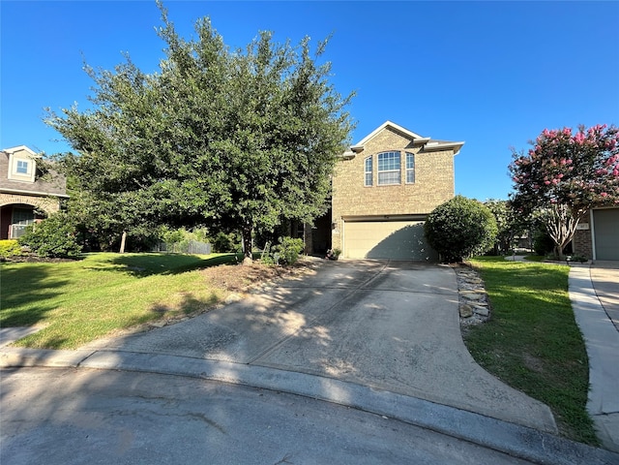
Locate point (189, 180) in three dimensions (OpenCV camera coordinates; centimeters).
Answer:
(-294, -127, 783)

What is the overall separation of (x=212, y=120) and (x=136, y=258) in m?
12.8

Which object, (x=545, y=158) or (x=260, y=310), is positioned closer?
(x=260, y=310)

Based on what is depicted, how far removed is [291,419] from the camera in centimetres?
323

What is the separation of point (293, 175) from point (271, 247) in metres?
3.38

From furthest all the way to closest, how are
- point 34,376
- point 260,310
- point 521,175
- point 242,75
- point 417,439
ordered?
point 521,175, point 242,75, point 260,310, point 34,376, point 417,439

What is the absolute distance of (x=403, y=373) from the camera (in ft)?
13.5

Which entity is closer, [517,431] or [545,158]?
[517,431]

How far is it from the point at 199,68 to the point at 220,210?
4108 mm

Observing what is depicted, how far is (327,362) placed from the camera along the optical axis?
4473mm

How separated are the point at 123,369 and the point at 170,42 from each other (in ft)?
28.2

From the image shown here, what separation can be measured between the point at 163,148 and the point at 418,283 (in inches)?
301

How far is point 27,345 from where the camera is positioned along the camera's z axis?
213 inches

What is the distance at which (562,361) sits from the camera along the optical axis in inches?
165

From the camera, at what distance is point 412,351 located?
4699 mm

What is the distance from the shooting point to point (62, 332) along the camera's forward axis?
5867mm

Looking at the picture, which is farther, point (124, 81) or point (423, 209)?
point (423, 209)

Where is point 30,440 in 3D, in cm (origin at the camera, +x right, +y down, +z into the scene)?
(-254, 189, 292)

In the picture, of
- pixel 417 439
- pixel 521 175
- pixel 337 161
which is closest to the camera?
pixel 417 439

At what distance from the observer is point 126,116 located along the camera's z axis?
28.3 ft

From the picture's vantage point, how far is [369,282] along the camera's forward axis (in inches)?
368

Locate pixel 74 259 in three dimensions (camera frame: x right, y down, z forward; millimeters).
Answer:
(-11578, 1313, 15812)

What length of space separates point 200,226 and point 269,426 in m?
8.24
